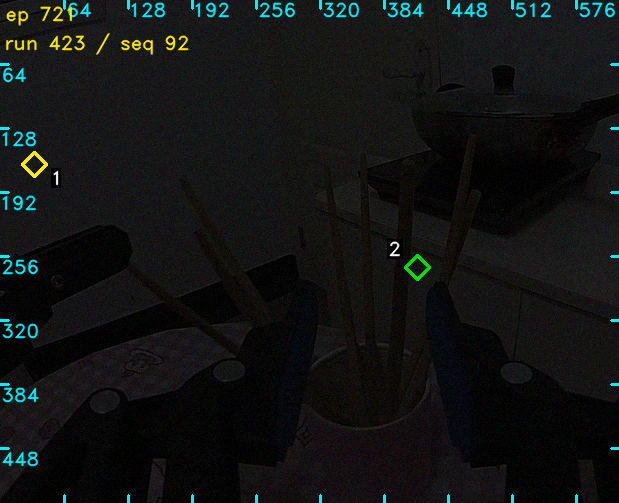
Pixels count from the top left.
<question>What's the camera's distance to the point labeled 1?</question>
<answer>Roughly 1.30m</answer>
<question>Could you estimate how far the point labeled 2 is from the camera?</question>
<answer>Roughly 0.54m</answer>
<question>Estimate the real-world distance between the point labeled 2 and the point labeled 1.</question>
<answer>Roughly 1.43m</answer>
